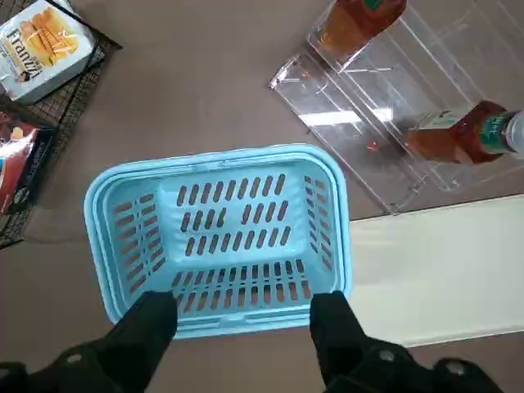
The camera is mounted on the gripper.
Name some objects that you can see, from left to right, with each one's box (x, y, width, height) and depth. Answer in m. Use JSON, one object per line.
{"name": "black wire basket", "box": [0, 0, 122, 250], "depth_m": 0.534}
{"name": "white snack package", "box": [0, 0, 93, 104], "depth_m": 0.474}
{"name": "red snack box", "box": [0, 111, 52, 104], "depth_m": 0.488}
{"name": "blue plastic basket", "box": [84, 144, 267, 193], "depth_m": 0.575}
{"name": "clear plastic tray", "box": [270, 0, 254, 213], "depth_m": 0.521}
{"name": "sauce bottle", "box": [320, 0, 87, 64], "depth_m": 0.334}
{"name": "white board", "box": [350, 196, 174, 150], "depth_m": 0.585}
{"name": "sauce bottle", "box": [406, 101, 118, 63], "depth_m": 0.323}

